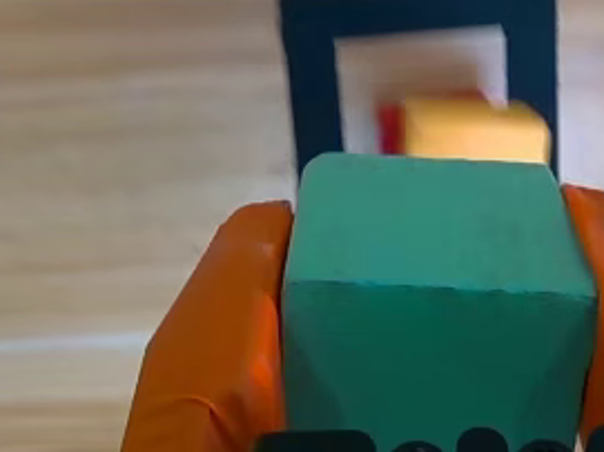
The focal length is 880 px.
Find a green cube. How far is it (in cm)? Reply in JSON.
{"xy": [435, 292], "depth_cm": 11.2}
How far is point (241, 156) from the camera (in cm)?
34.2
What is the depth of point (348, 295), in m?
0.113
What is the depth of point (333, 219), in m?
0.124
